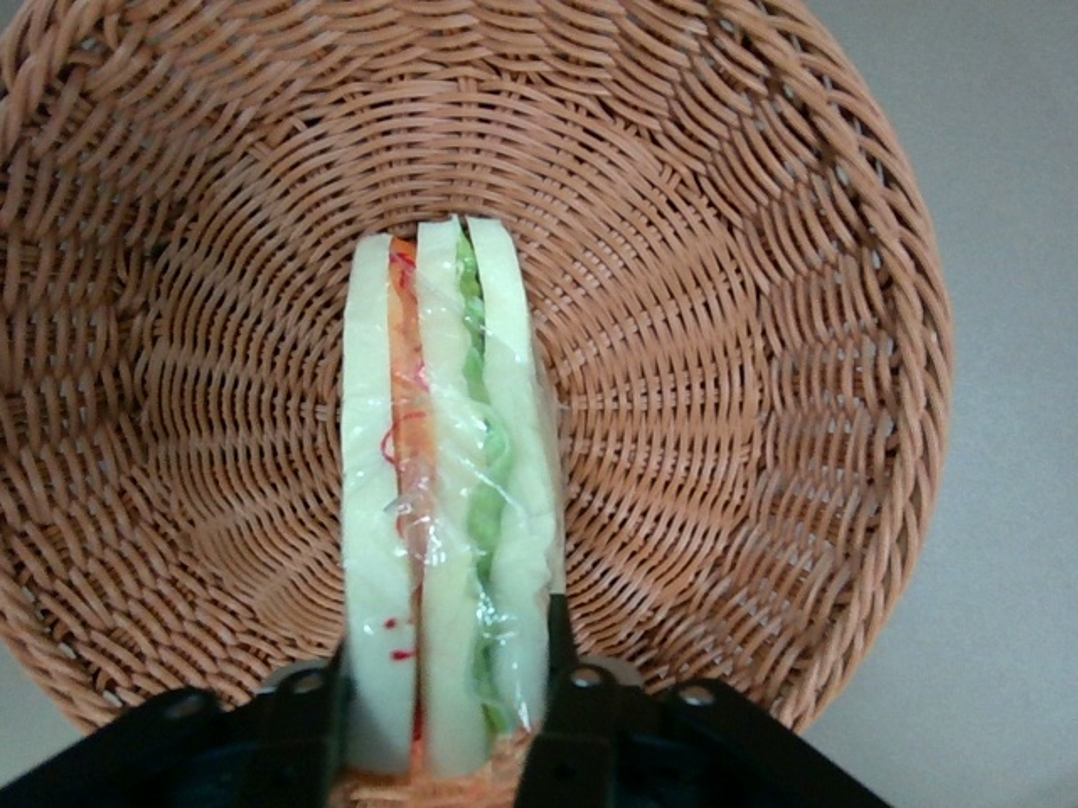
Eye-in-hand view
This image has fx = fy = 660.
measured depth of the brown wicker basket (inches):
8.4
